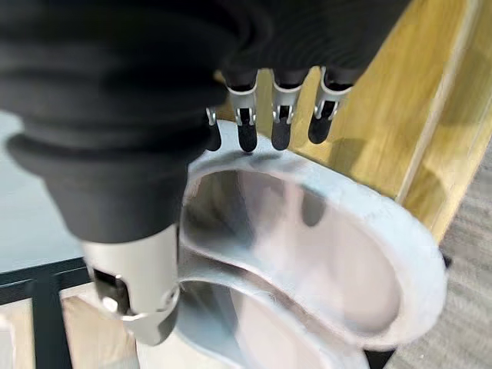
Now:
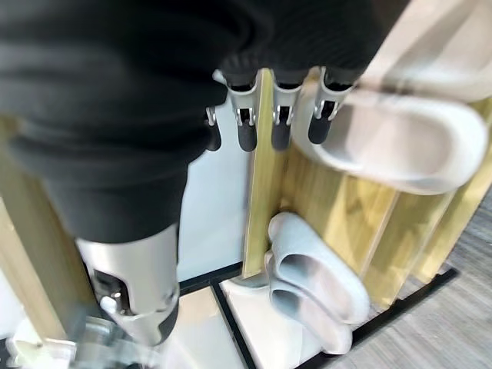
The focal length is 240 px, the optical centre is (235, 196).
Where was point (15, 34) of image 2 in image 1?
on the gripper
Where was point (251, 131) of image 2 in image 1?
on the gripper
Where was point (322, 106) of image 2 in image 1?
on the gripper
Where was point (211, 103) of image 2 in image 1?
on the gripper
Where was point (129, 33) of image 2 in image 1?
on the gripper
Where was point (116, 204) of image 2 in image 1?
on the gripper
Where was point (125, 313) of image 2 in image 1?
on the gripper
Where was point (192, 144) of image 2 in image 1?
on the gripper
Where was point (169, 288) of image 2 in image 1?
on the gripper
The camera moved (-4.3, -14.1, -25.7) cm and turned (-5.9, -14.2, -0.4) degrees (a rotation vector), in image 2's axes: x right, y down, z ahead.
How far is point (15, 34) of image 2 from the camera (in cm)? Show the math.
Match in image 1: it moves with the camera, so can't triangulate
Estimated depth ≈ 3.4 cm
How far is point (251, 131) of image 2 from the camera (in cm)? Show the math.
Match in image 1: it moves with the camera, so can't triangulate
Estimated depth ≈ 16.3 cm
